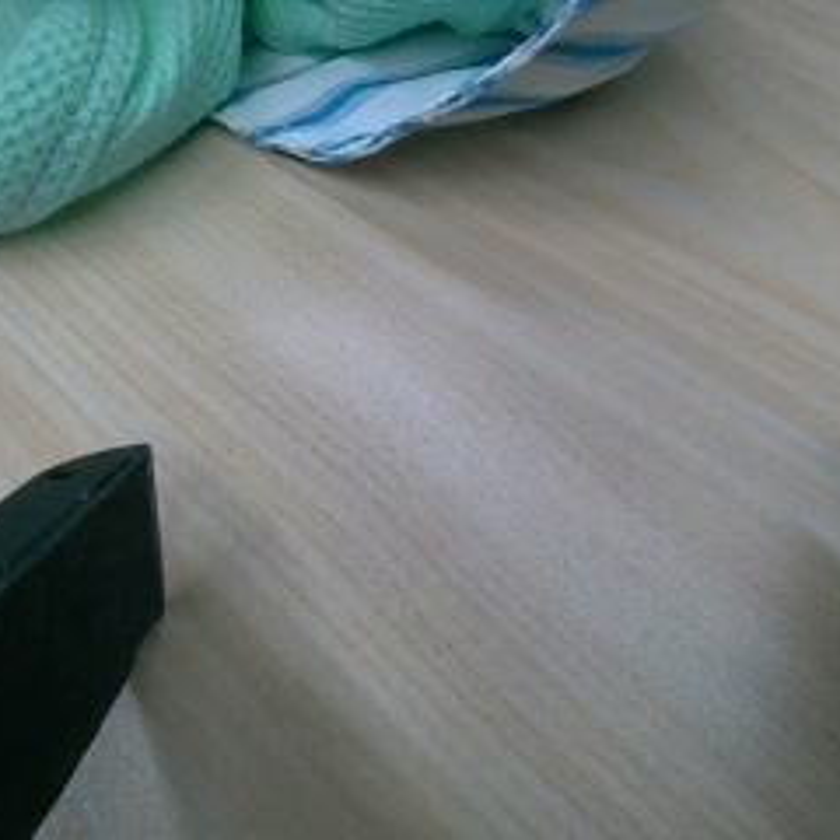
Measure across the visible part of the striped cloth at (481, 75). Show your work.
Physical size: about 7.4 cm
Endpoints: (215, 116), (644, 50)
Apparent size = sqrt((644 - 215)^2 + (116 - 50)^2) = 434 px
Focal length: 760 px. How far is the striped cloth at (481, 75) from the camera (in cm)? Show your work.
Distance = focal length * physical size / apparent size = 760 * 7.4 / 434 = 13.0 cm
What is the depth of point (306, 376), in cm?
11.4
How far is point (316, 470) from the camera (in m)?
0.107
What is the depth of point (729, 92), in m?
0.143
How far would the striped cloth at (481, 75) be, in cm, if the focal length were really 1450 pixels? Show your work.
Distance = focal length * physical size / apparent size = 1450 * 7.4 / 434 = 24.7 cm
